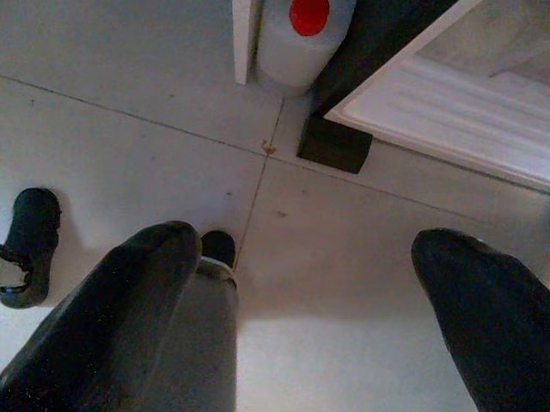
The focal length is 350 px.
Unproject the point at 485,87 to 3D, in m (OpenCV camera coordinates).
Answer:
(0.288, -0.157, 0.475)

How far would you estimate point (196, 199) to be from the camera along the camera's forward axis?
0.564m

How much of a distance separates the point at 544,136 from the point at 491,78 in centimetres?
11.8

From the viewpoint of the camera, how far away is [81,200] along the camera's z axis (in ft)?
1.793

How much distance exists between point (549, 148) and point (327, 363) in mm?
492

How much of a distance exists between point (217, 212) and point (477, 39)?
443mm

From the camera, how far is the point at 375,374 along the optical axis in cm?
63.5

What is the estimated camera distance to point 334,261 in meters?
0.601

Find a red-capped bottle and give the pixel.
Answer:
[301, 33]

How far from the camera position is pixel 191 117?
0.550 m

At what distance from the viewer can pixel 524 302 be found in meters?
0.065

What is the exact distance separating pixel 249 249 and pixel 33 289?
333 millimetres

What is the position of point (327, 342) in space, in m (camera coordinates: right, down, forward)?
(0.093, 0.248, 0.611)

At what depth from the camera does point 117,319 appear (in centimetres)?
6.1

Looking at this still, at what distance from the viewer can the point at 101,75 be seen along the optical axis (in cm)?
53.0
